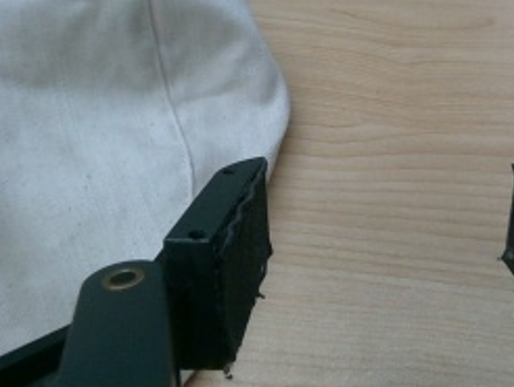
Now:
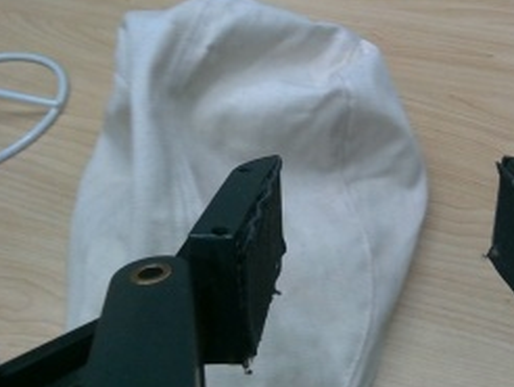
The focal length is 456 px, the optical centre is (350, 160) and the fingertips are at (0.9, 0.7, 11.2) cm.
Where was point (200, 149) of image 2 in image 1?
out of view
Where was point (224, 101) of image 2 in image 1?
out of view
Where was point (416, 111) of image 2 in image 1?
[289, 29]
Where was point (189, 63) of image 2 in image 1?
out of view
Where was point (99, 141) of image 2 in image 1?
out of view
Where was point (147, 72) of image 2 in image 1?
out of view
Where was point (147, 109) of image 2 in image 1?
out of view
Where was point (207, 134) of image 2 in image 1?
out of view
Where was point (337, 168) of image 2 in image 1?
[158, 84]
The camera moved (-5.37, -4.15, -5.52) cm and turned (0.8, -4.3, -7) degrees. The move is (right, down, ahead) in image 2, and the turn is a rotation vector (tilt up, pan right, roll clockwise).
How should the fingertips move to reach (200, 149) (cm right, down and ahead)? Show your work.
Match in image 1: out of view, so can't triangulate
Depth ~ 21.5 cm
Right of the camera = (x - centre x) * depth / focal length = (200 - 350) * 21.5 / 456 = -7.1 cm
Down from the camera = (y - centre y) * depth / focal length = (149 - 160) * 21.5 / 456 = -0.5 cm
Offset = (right, down, depth) - fingertips = (-7.1, -0.5, 21.5) - (0.9, 0.7, 11.2) = (-8.0, -1.2, 10.3) cm
Between the fingers? no
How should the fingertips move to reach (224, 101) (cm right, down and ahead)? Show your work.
Match in image 1: out of view, so can't triangulate
Depth ~ 22.1 cm
Right of the camera = (x - centre x) * depth / focal length = (224 - 350) * 22.1 / 456 = -6.1 cm
Down from the camera = (y - centre y) * depth / focal length = (101 - 160) * 22.1 / 456 = -2.9 cm
Offset = (right, down, depth) - fingertips = (-6.1, -2.9, 22.1) - (0.9, 0.7, 11.2) = (-7.0, -3.6, 10.9) cm
Between the fingers? no
